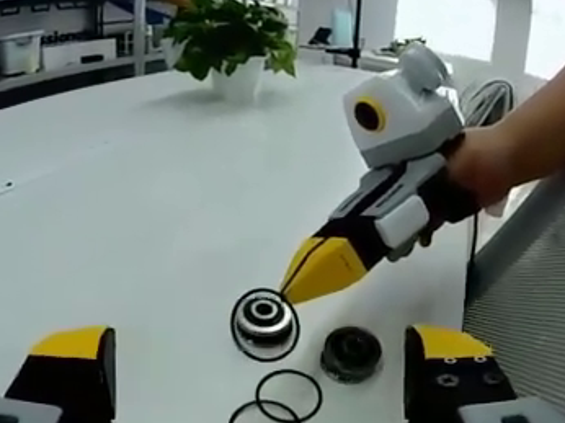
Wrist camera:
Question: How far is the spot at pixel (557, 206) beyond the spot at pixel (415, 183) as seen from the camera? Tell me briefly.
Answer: About 5.8 cm further away.

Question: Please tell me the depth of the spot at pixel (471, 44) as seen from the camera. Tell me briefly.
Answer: Approximately 432.9 cm.

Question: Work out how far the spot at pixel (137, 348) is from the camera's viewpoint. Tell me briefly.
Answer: Its depth is about 22.8 cm.

